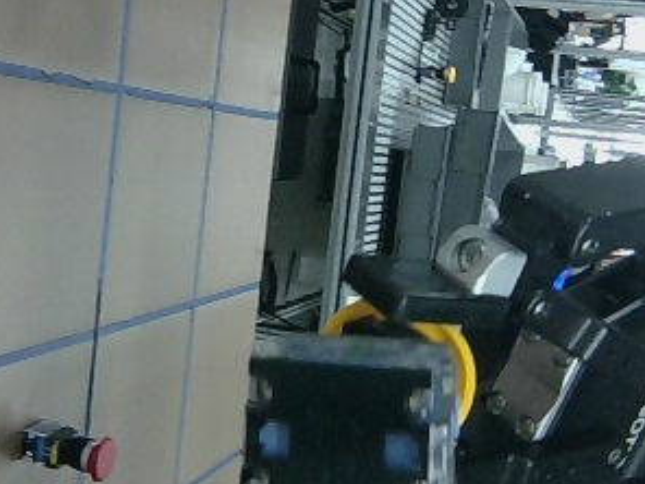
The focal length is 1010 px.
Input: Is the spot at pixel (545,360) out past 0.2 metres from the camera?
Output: Yes
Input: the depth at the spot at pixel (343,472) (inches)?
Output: 10.3 inches
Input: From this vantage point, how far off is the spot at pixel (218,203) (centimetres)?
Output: 126.1 centimetres
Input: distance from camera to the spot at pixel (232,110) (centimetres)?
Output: 125.8 centimetres
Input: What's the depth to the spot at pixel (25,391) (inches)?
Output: 34.9 inches
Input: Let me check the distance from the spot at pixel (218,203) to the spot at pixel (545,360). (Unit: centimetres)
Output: 96.8 centimetres
